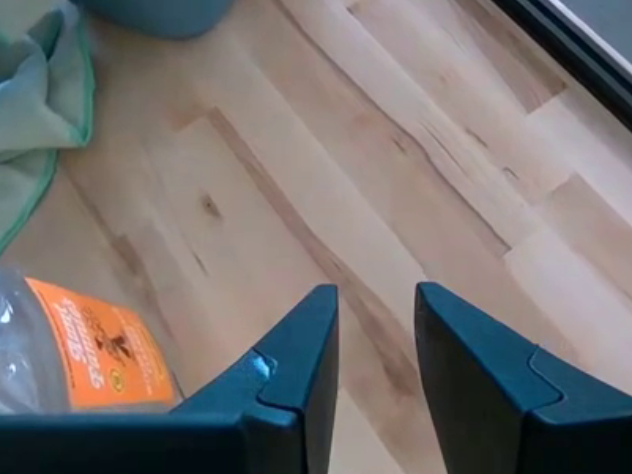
**Compute the depth of the spot at pixel (x=111, y=221) in camera coordinates.**
382 millimeters

**distance camera the spot at pixel (x=552, y=202)**
349 millimeters

**How much distance separates the camera from the spot at pixel (x=339, y=115)?**
389 millimeters

